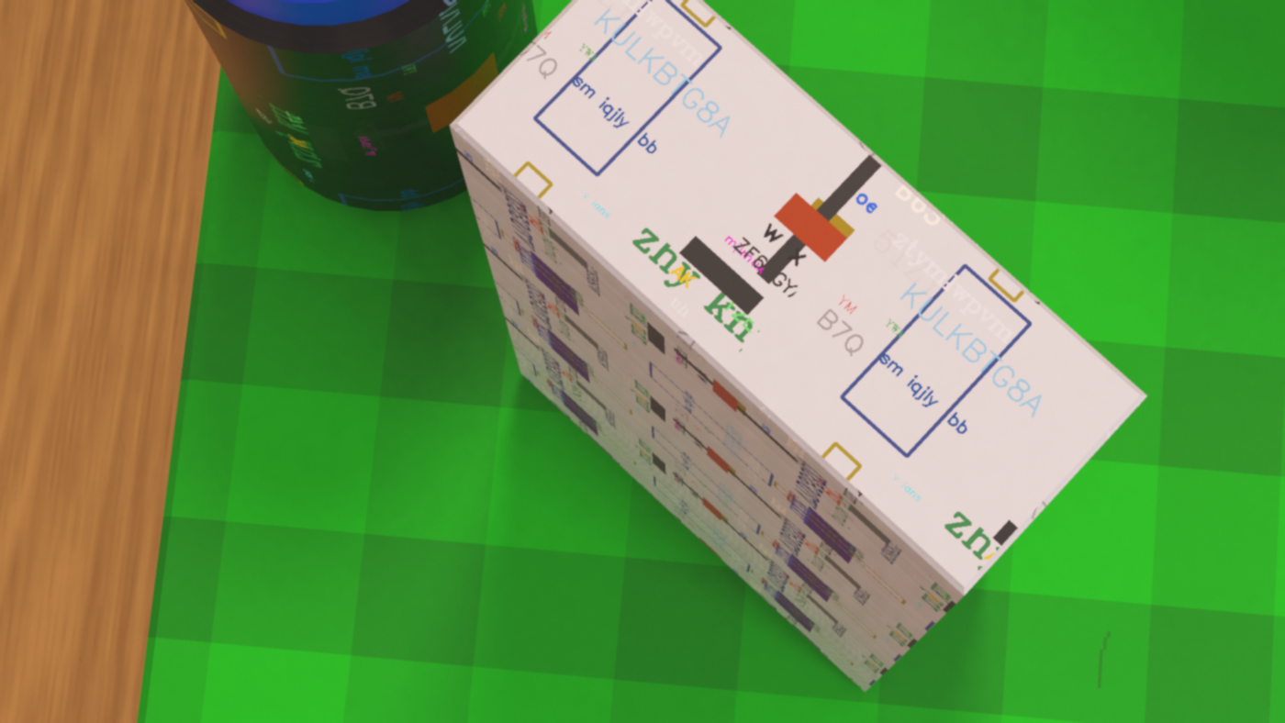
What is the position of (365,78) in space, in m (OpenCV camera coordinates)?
(-0.046, -0.047, 0.443)

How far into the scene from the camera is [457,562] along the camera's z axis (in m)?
0.521

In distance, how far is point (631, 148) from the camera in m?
0.353

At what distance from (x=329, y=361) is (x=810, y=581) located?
130 millimetres

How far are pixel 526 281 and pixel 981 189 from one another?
0.148m

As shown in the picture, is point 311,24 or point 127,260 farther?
point 127,260

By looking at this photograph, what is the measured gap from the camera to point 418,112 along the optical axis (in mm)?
469

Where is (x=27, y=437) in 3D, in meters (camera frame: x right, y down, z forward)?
(-0.315, 0.039, 1.357)

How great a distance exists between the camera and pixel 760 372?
34.7cm

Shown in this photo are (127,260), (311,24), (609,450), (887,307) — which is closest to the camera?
(887,307)

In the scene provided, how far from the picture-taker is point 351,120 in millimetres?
466

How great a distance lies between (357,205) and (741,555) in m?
0.107

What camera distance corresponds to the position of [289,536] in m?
0.523

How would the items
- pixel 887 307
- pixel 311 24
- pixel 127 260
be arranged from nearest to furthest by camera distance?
1. pixel 887 307
2. pixel 311 24
3. pixel 127 260

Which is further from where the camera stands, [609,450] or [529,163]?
[609,450]

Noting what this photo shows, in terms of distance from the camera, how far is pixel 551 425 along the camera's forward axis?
1.728ft

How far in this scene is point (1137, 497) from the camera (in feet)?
1.715

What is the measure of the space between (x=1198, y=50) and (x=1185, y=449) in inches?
3.24

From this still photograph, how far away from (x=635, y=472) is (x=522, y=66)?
0.560 ft

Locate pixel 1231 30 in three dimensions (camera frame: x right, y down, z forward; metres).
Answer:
(0.120, -0.068, 0.541)

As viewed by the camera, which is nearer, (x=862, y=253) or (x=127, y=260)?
(x=862, y=253)

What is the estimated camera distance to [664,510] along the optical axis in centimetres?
52.3

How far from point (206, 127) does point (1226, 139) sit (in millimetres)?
922
